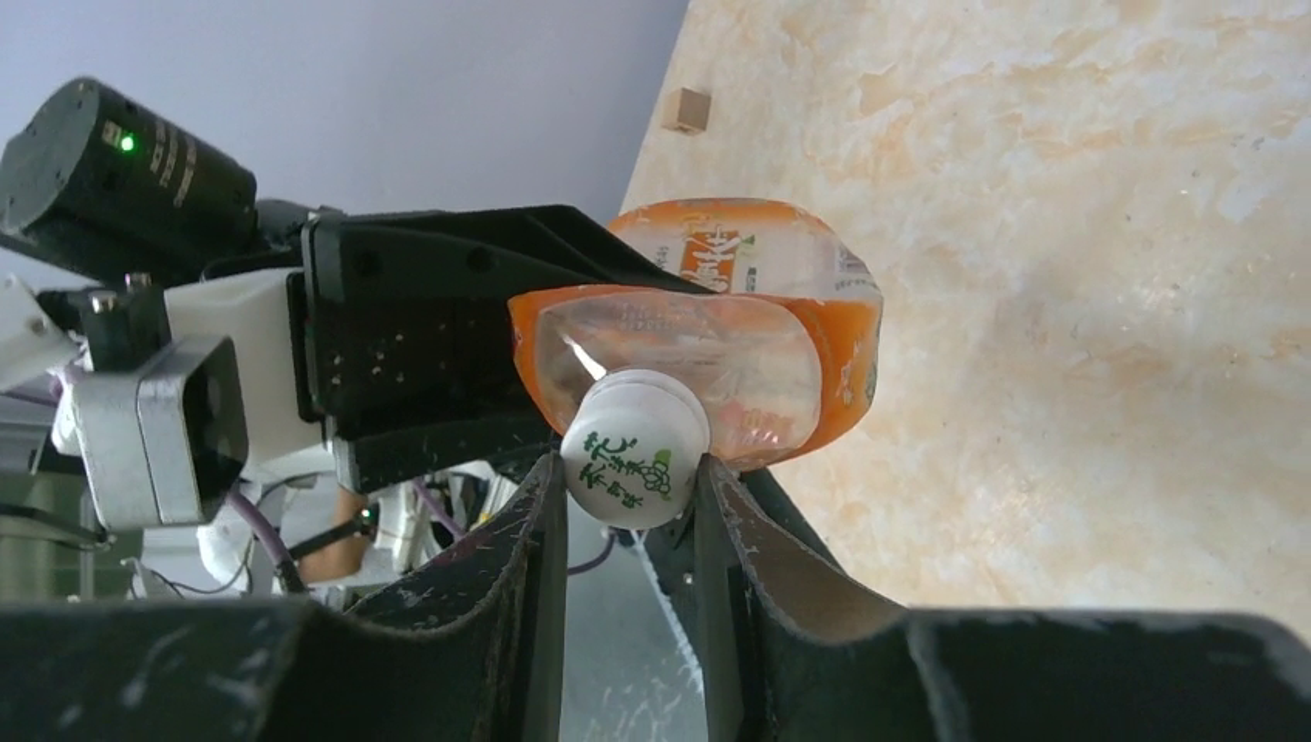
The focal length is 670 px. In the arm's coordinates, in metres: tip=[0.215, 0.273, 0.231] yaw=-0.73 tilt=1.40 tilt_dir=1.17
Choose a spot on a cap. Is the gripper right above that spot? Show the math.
Cap: at (634, 447)
Where the gripper would land: (1149, 525)
Gap right in the picture ≈ 0.011 m, ignoring height (the point only appears left of the landing spot because of the viewpoint)
Gap up in the picture ≈ 0.002 m
Picture right, in the arm's axes = (cos(yaw), sin(yaw)) = (cos(-0.73), sin(-0.73)) = (0.745, -0.667)
Picture up, in the arm's axes = (-sin(yaw), cos(yaw)) = (0.667, 0.745)
Move = gap right · picture right + gap up · picture up = 0.011 · (0.745, -0.667) + 0.002 · (0.667, 0.745) = (0.010, -0.006) m
Target = tip + move = (0.215, 0.273) + (0.010, -0.006) = (0.225, 0.267) m
Distance to move = √(0.010² + (-0.006)²) = 0.012 m
Lined up (within 0.02 m)? 0.012 < 0.02, so yes
